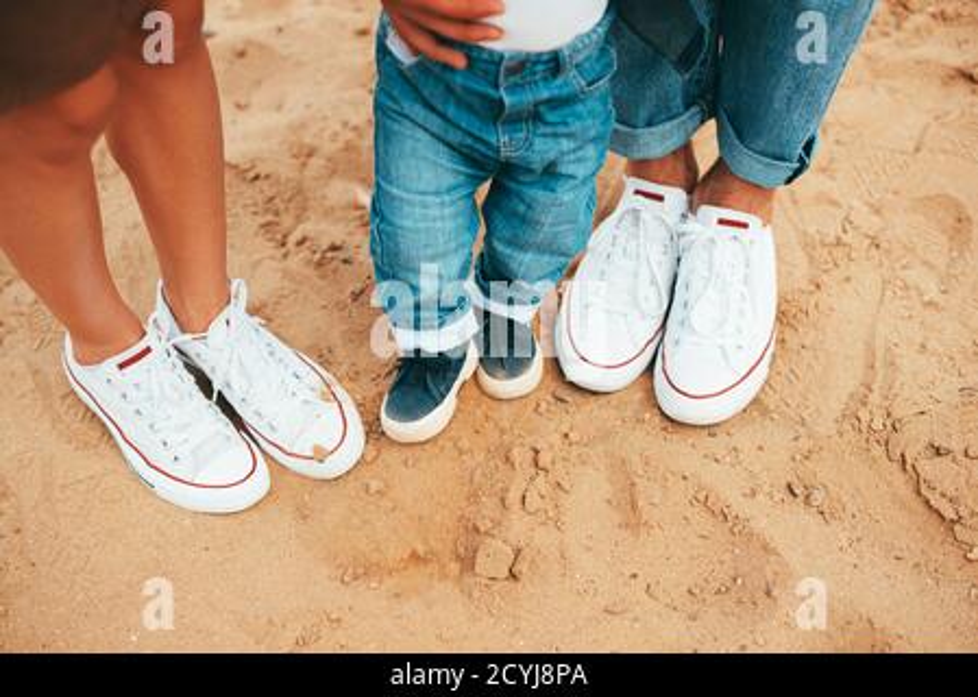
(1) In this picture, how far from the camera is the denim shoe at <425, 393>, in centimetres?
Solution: approx. 132.8 cm
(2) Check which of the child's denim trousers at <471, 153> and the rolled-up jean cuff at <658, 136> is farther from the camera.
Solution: the rolled-up jean cuff
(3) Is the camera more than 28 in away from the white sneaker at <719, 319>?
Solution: yes
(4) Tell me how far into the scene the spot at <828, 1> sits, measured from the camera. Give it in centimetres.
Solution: approx. 118.2 cm
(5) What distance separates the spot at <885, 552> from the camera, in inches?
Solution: approx. 49.8 in
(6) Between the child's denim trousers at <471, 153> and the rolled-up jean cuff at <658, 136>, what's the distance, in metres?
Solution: approx. 0.262 m
